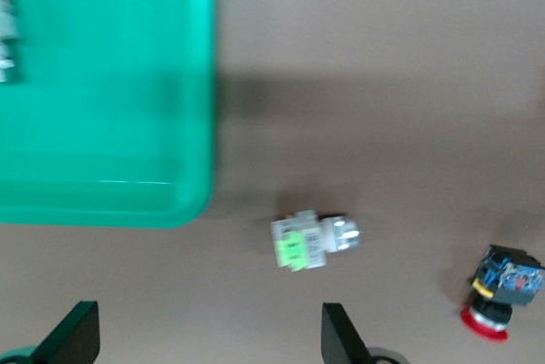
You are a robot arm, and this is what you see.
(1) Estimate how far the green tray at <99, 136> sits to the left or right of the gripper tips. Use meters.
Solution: Left 0.095 meters
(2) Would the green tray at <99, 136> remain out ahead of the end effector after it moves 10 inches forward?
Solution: No
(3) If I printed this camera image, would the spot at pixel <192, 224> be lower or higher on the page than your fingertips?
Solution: Higher
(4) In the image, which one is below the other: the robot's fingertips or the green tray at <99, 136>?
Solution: The robot's fingertips
